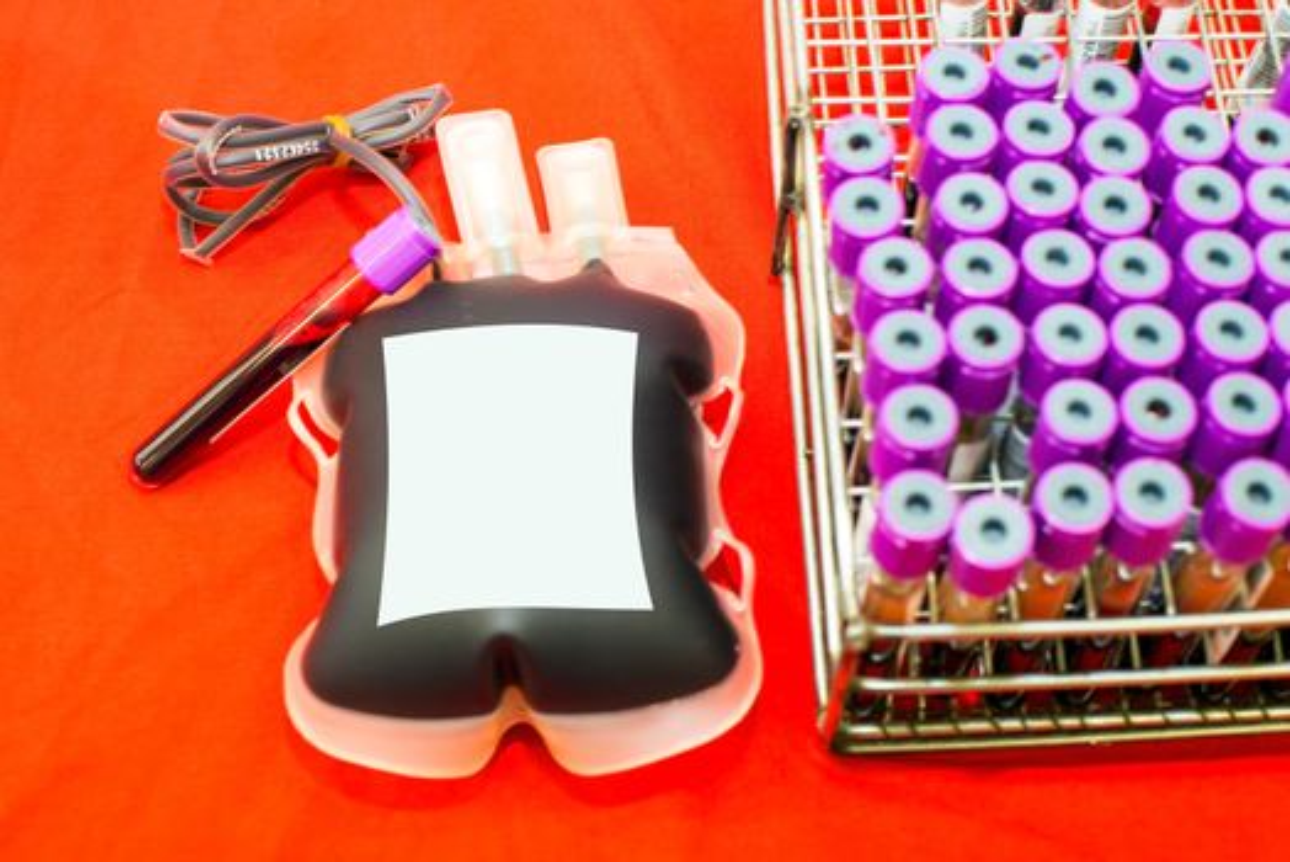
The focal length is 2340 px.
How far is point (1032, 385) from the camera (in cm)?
52.5
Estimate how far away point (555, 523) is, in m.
0.567
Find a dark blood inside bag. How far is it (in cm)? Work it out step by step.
Position in the image: (520, 506)
Edge pixels: (486, 712), (555, 284)
Apparent span = sqrt((555 - 486)**2 + (712 - 284)**2) = 434 px
Actual span ~ 10.6 cm
Depth = focal length * actual span / apparent span = 2340 * 10.6 / 434 = 57.2 cm
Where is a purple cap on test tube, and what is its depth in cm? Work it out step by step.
Position in the image: (912, 523)
Edge pixels: (894, 577), (929, 474)
Apparent span = sqrt((929 - 894)**2 + (577 - 474)**2) = 109 px
Actual span ~ 2.3 cm
Depth = focal length * actual span / apparent span = 2340 * 2.3 / 109 = 49.4 cm
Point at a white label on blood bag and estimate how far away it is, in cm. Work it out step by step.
Position in the image: (510, 471)
Edge pixels: (505, 607), (518, 326)
Apparent span = sqrt((518 - 505)**2 + (607 - 326)**2) = 281 px
Actual span ~ 6.9 cm
Depth = focal length * actual span / apparent span = 2340 * 6.9 / 281 = 57.5 cm
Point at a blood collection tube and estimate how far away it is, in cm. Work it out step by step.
Position in the image: (291, 343)
Edge pixels: (136, 479), (427, 225)
Apparent span = sqrt((427 - 136)**2 + (479 - 225)**2) = 386 px
Actual span ~ 10.1 cm
Depth = focal length * actual span / apparent span = 2340 * 10.1 / 386 = 61.2 cm
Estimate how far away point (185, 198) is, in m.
0.643
